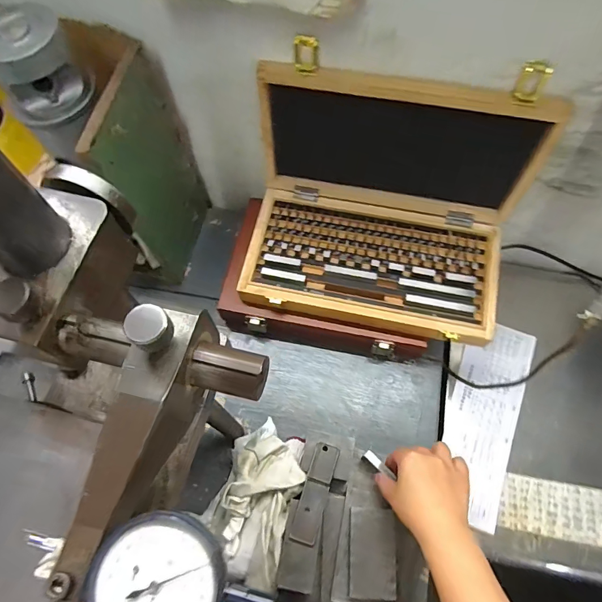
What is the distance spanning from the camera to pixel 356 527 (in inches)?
17.51

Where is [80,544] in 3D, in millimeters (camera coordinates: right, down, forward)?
(-95, 105, 168)

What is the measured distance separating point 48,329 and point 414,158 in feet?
1.89

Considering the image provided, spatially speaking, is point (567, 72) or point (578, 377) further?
point (578, 377)

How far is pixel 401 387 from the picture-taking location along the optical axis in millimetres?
573

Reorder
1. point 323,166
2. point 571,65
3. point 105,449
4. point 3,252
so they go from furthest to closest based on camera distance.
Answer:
1. point 323,166
2. point 571,65
3. point 3,252
4. point 105,449

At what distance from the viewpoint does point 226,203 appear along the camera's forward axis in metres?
0.72

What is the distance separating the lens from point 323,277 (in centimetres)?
55.4

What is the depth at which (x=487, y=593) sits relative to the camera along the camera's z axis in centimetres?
31.5

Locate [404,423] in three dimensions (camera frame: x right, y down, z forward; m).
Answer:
(0.145, 0.173, 0.552)

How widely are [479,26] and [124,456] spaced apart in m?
0.51

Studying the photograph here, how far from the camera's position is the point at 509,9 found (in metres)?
0.43

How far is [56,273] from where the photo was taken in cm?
22.0

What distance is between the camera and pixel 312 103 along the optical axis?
0.59 metres

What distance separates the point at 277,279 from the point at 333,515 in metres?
0.31

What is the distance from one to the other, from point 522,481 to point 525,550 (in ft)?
0.29

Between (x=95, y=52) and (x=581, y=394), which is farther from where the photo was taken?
(x=581, y=394)

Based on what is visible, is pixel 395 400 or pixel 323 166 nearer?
pixel 395 400

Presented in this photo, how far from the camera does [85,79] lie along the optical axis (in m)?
0.43

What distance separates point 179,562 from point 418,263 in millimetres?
476

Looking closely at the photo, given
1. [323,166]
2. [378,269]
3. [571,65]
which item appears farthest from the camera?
[323,166]

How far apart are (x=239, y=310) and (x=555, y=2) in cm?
48.3

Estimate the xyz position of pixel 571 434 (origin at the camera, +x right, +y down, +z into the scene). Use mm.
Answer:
(411, 203, 594)
